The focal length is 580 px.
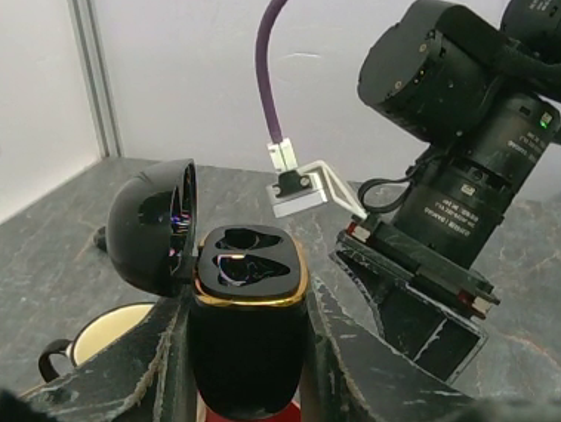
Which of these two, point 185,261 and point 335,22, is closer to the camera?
point 185,261

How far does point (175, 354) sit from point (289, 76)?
2.514 ft

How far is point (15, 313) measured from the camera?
59.3cm

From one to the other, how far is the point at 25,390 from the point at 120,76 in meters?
0.588

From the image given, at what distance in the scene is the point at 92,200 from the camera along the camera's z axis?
0.822m

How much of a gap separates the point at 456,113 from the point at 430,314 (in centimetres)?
11.3

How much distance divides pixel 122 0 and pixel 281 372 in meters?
0.875

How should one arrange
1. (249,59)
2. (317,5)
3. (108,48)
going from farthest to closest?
(108,48) → (249,59) → (317,5)

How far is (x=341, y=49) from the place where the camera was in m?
0.785

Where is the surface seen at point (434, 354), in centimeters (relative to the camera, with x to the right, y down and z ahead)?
(8.8, 8.3, 33.6)

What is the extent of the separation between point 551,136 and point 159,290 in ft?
0.991

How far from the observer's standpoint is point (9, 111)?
80.7 cm

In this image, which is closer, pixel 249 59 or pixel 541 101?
pixel 541 101

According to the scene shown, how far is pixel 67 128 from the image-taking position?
92.0 cm

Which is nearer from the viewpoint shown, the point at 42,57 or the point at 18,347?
the point at 18,347

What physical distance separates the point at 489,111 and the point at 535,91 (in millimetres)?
28

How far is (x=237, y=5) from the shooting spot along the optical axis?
813 millimetres

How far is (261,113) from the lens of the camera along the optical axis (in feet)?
2.865

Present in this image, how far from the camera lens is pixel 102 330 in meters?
0.426

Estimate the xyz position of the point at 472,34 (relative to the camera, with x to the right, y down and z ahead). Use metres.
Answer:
(0.100, -0.092, 0.306)

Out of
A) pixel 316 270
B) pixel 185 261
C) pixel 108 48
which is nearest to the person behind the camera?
pixel 185 261

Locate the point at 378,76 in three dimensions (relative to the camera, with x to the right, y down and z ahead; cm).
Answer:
(5.3, -7.4, 32.1)

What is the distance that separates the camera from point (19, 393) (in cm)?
48.7
